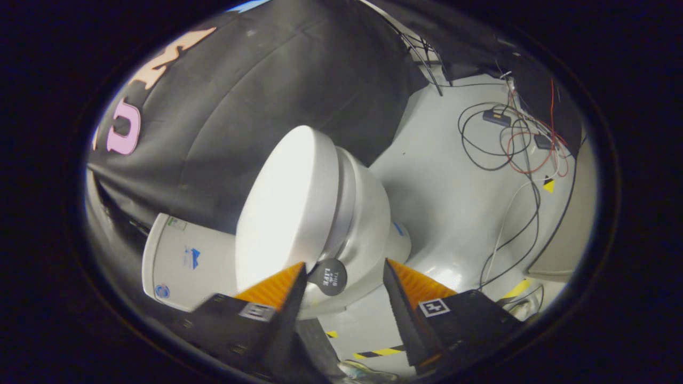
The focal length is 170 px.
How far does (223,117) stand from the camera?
248mm

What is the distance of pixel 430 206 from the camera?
0.350m

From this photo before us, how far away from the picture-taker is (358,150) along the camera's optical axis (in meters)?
0.459

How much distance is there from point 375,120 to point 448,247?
1.279 feet

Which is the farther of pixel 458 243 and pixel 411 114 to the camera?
pixel 411 114

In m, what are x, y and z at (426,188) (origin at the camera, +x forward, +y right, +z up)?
(0.375, 0.186, 0.028)

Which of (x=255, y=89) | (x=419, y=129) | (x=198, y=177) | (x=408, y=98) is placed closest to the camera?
(x=255, y=89)

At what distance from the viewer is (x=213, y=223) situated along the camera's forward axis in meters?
0.393

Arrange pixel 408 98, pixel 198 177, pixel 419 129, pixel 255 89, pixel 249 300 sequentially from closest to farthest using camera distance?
1. pixel 249 300
2. pixel 255 89
3. pixel 198 177
4. pixel 419 129
5. pixel 408 98

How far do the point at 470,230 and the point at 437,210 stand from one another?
89 mm

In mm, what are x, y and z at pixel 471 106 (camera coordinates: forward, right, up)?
(331, 359, 301)

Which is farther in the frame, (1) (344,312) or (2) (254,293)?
(1) (344,312)

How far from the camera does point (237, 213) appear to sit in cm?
41.4

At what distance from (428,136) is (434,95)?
0.241m

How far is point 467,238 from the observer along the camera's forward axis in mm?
264

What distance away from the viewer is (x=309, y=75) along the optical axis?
0.265 metres

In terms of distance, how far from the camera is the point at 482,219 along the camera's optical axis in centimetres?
25.4

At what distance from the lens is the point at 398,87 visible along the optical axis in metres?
0.413

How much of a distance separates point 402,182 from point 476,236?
0.788 ft

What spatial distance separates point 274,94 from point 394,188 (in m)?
0.380

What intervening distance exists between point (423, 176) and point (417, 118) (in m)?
0.253

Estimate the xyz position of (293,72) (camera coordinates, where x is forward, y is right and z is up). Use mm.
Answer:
(247, -104, 287)

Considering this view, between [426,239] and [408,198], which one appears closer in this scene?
[426,239]
